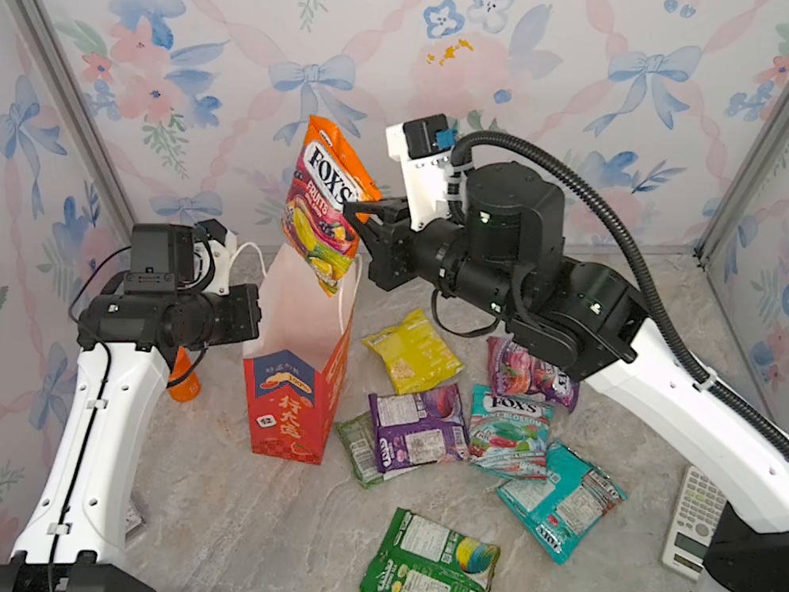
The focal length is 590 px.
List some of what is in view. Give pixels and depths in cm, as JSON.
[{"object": "teal Fox's mint blossom bag", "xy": [507, 438], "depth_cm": 92.5}, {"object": "green candy bag back side", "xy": [441, 576], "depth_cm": 79.9}, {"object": "teal candy bag back side", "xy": [559, 513], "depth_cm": 85.7}, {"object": "purple snack packet back side", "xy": [420, 428], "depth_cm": 94.4}, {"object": "small green snack packet", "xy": [356, 431], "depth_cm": 96.3}, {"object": "orange plastic bottle", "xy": [189, 389], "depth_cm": 98.7}]
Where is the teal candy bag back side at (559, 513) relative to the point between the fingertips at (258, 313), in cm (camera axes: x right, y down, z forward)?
42.0, 28.9, 6.6
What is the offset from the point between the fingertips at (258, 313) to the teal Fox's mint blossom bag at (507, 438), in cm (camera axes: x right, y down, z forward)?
35.8, 19.6, 13.4
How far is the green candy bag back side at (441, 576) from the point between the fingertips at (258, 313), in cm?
43.1
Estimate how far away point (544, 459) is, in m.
0.91
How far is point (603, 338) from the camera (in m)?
0.43
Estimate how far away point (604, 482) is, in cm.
88.9
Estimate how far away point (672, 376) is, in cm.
43.4
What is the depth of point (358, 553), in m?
0.85
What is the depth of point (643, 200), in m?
1.18
